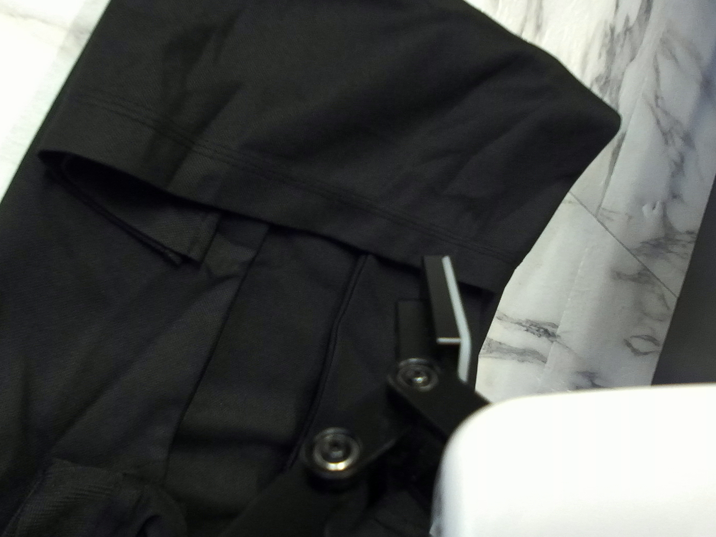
Going by depth from the camera, is point (x=694, y=252) the nearer one relative to point (x=613, y=211)?
nope
Where along the depth axis is point (x=630, y=201), counting from the camera? Reply in plain English.
Roughly 44.0 cm.
Which sits further from the lens, point (x=671, y=323) or point (x=1, y=149)? Reply in plain English.
It would be point (x=671, y=323).
How much distance separates the camera from point (x=72, y=257)? Reply in plain English.
It's 20.7 cm away.
